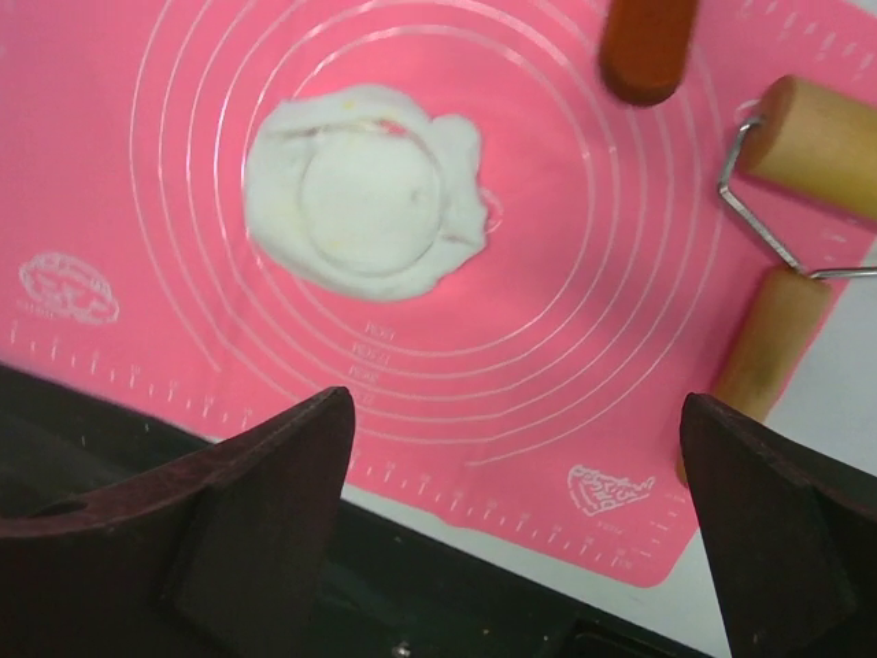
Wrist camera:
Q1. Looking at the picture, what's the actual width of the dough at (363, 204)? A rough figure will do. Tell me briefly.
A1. Somewhere near 10 cm.

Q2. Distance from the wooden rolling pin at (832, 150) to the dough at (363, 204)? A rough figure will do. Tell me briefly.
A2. approx 19 cm

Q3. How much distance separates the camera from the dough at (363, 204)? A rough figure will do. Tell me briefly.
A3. Depth: 26 cm.

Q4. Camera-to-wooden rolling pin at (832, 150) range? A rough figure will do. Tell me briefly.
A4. I'd estimate 23 cm.

